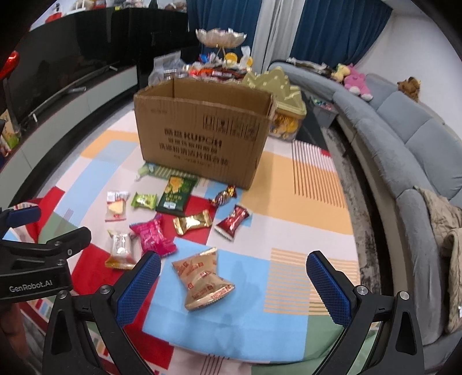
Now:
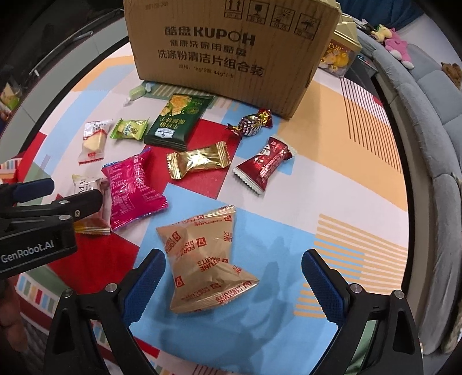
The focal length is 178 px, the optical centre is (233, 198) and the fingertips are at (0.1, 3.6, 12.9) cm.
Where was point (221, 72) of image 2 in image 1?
[202, 162]
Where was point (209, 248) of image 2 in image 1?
[205, 267]
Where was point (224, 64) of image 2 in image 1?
[203, 157]
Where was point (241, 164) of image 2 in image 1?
[218, 223]
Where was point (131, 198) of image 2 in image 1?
[156, 245]
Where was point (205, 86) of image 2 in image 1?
[191, 170]
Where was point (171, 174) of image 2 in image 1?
[177, 231]
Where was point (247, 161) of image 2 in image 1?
[222, 221]
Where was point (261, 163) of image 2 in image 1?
[230, 222]
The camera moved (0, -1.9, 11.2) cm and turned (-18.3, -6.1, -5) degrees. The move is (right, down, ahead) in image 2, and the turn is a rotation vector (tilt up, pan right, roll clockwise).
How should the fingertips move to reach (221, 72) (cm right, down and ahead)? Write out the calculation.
Same point in image 1: (202, 162)
Lens distortion: too large to triangulate
Depth by eye ≈ 16.2 cm
Right of the camera ≈ -1.4 cm
Down from the camera ≈ -14.1 cm
From the fingertips = (right, down, depth) − fingertips = (-1.4, -14.1, 16.2) − (0.1, 3.6, 12.9) = (-1.5, -17.7, 3.3) cm
If I closed now, would that point be between the fingertips? no
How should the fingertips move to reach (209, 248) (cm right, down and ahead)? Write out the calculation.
Same point in image 1: (205, 267)
Lens distortion: too large to triangulate
Depth by eye ≈ 11.1 cm
Right of the camera = (x − centre x) × depth / focal length = (209 − 233) × 11.1 / 178 = -1.5 cm
Down from the camera = (y − centre y) × depth / focal length = (248 − 198) × 11.1 / 178 = 3.1 cm
From the fingertips = (right, down, depth) − fingertips = (-1.5, 3.1, 11.1) − (0.1, 3.6, 12.9) = (-1.6, -0.5, -1.8) cm
If I closed now, would that point be between the fingertips? yes
